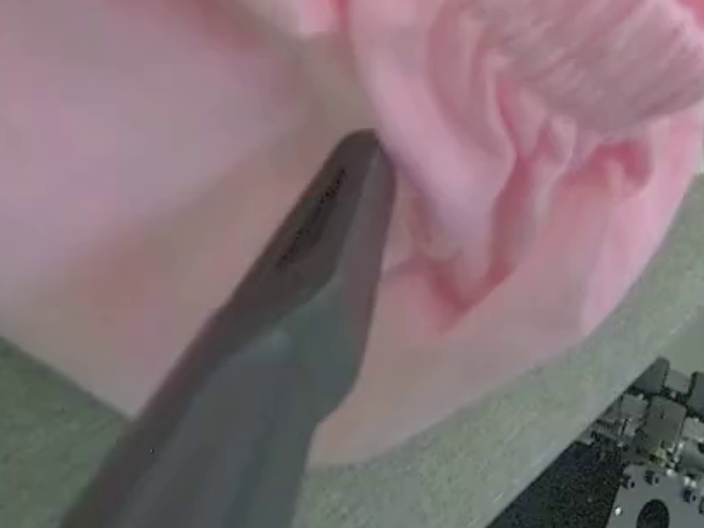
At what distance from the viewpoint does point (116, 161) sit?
0.131m

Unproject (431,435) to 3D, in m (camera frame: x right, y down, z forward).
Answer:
(0.016, 0.034, 0.180)

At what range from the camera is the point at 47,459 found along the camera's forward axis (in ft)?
0.463

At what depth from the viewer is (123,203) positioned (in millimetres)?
133

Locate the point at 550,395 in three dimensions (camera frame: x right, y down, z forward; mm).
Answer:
(44, 29, 195)

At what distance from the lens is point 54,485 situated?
0.467 ft

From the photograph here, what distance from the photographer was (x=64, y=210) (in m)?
0.131

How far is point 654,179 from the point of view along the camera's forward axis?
129 millimetres

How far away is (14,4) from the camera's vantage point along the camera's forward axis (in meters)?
0.119

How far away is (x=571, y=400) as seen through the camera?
0.653 ft

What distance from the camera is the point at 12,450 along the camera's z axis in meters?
0.138
